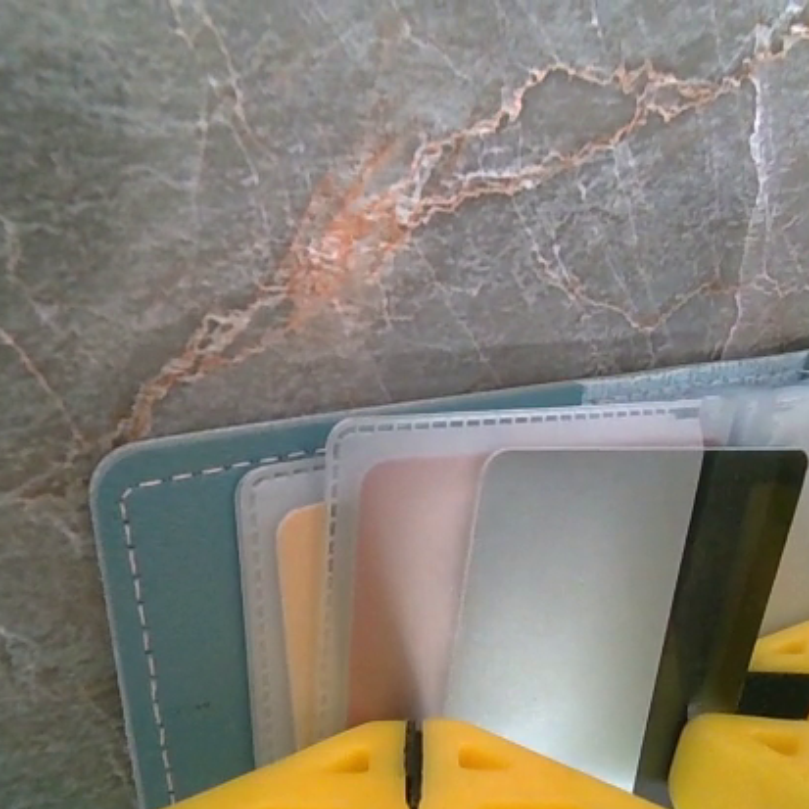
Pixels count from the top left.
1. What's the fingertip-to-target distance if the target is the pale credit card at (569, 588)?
2.8 centimetres
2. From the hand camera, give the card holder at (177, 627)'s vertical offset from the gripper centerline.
2.1 centimetres up
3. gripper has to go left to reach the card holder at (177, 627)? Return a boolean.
True
